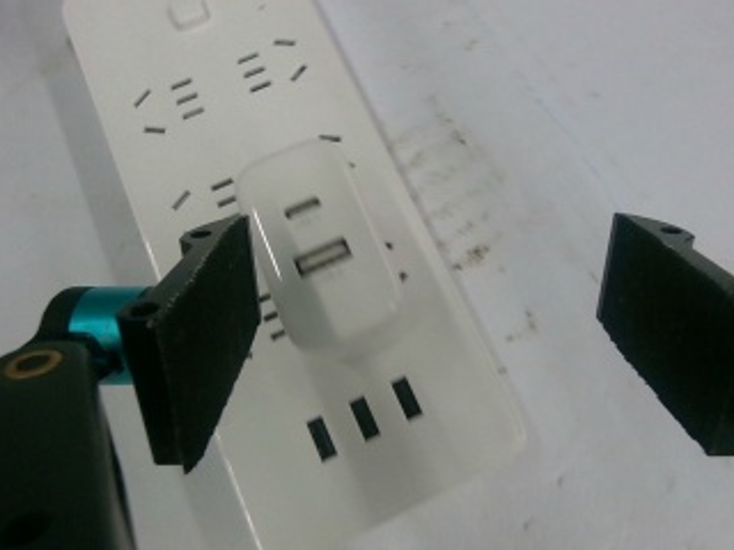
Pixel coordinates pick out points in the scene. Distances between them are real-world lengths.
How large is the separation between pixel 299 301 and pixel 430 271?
0.139ft

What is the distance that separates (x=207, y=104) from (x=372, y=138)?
5.9 centimetres

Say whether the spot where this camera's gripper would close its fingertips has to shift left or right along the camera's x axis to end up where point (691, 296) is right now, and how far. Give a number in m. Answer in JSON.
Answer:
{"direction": "right", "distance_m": 0.040}

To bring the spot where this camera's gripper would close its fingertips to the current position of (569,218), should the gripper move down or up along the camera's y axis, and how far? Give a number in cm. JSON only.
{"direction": "up", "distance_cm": 2.8}

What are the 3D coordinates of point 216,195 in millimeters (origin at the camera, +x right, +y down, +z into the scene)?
(-50, -26, 168)

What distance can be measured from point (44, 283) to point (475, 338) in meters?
0.16

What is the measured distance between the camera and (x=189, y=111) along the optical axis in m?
0.18

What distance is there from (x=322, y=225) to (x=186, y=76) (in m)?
0.07

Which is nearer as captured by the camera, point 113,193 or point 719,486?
point 719,486

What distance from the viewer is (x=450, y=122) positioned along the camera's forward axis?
0.20 metres

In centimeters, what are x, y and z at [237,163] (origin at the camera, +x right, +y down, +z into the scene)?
(-4.4, -3.8, 17.0)

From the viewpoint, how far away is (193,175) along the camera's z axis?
17.0 cm

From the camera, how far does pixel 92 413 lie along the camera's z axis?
2.43 inches

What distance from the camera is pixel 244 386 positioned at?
0.15m

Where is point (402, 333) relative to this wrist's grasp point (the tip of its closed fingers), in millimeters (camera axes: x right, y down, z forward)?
(-3, 12, 43)

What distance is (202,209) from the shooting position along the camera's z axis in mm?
167

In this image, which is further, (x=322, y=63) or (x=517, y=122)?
(x=517, y=122)

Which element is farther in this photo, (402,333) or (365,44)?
(365,44)

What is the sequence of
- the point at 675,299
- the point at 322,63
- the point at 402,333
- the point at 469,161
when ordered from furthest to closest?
the point at 469,161 > the point at 322,63 > the point at 402,333 > the point at 675,299

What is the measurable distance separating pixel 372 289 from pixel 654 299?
86mm

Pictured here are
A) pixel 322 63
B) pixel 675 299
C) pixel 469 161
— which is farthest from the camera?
pixel 469 161

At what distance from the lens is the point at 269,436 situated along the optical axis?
0.490 ft

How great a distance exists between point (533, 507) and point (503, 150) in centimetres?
13.5

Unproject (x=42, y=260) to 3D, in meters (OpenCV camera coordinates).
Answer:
(-0.125, -0.006, 0.196)

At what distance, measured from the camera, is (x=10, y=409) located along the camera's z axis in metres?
0.06

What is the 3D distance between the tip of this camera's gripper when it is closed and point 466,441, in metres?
0.06

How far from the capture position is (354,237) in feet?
0.53
